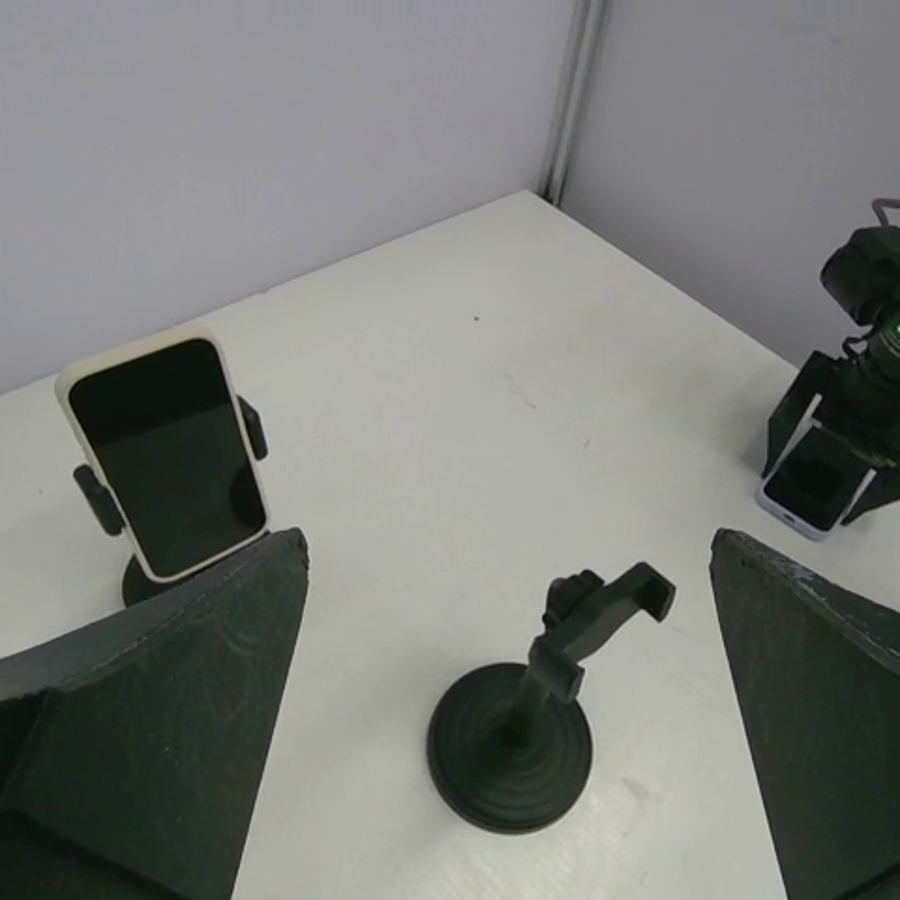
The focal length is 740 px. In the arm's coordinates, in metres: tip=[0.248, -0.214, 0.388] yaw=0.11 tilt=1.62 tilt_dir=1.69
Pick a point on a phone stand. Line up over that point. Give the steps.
Phone stand: at (509, 732)
Going straight down, the gripper lands: below the picture
Offset right in the picture ≈ 0.053 m
Offset up in the picture ≈ 0.103 m
Picture right, in the arm's axes = (cos(yaw), sin(yaw)) = (cos(0.11), sin(0.11)) = (0.994, 0.110)
Picture up, in the arm's axes = (-sin(yaw), cos(yaw)) = (-0.110, 0.994)
Move = offset right × picture right + offset up × picture up = 0.053 × (0.994, 0.110) + 0.103 × (-0.110, 0.994) = (0.041, 0.108) m
Goal = tip + move = (0.248, -0.214) + (0.041, 0.108) = (0.289, -0.106) m
Length of the move = √(0.041² + 0.108²) = 0.116 m
Lined up before moving (within 0.02 m)? 0.116 ≥ 0.02, so no
